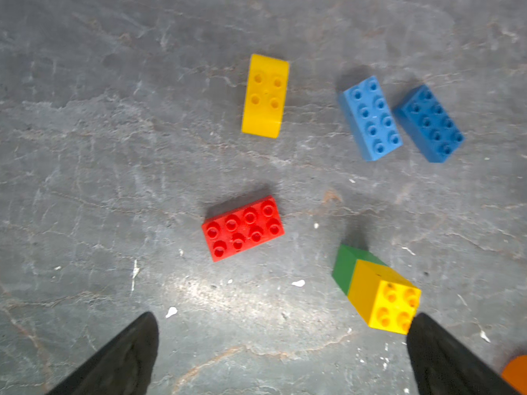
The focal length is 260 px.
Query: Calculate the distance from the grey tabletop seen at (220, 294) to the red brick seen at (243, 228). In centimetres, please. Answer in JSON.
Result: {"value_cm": 6.7}
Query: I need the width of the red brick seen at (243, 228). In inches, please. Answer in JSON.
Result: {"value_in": 1.3}
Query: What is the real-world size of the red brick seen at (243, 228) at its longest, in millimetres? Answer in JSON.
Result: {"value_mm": 63}
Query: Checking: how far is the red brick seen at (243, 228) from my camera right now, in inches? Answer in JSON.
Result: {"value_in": 8.6}
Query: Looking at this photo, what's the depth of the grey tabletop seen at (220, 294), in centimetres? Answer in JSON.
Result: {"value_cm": 23.7}
